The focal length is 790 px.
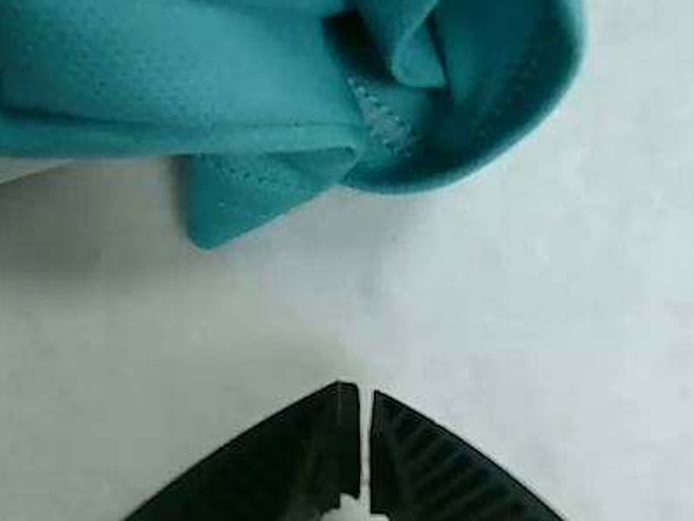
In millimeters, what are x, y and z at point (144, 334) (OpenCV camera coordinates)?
(-37, 14, 145)

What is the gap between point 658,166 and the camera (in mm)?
142

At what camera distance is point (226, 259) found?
14.6 centimetres

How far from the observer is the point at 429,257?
0.466ft

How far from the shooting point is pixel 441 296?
141mm

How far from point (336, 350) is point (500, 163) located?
46mm

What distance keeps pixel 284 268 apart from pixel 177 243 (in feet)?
0.067

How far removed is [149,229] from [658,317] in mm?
94

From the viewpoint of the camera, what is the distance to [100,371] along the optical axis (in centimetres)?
14.5

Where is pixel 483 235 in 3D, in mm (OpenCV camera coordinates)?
(25, -5, 142)

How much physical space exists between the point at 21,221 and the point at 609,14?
4.53 inches

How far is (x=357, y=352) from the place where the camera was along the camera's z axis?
0.142 meters

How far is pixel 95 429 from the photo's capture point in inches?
5.63

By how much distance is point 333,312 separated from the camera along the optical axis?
0.470ft

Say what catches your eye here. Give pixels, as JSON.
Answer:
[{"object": "teal shirt", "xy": [173, 20]}]
